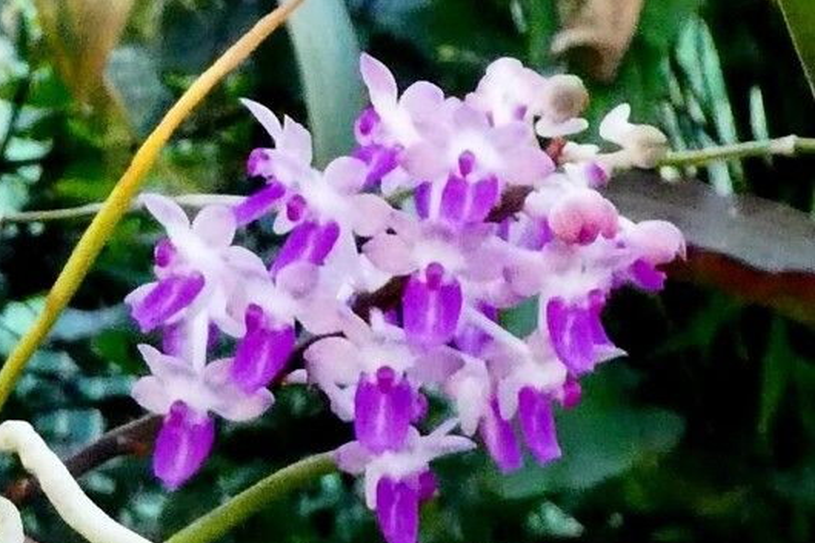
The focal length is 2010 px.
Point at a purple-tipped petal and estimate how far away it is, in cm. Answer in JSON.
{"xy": [182, 445], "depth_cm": 30.0}
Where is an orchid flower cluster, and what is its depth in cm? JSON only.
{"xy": [405, 282], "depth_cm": 29.0}
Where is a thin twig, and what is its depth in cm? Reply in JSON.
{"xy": [69, 213], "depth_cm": 34.0}
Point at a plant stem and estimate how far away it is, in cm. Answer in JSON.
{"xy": [114, 216], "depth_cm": 27.8}
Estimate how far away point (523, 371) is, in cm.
30.4
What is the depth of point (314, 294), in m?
0.290
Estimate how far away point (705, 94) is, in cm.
48.4
